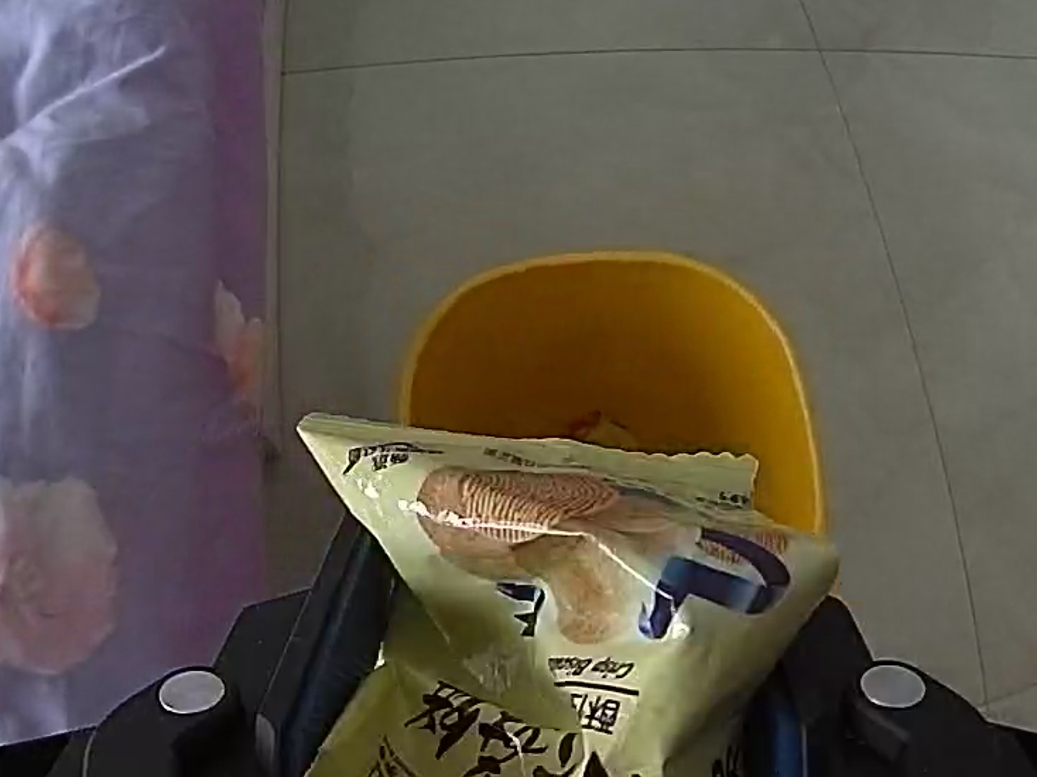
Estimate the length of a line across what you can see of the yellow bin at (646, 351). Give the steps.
Physical size ~ 20.1 cm
Opposite edges: (436, 310), (808, 412)
Size in pixels = sqrt((808 - 436)**2 + (412 - 310)**2) = 386 px
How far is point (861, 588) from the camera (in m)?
0.766
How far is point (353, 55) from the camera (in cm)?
95.5
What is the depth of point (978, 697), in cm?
72.7
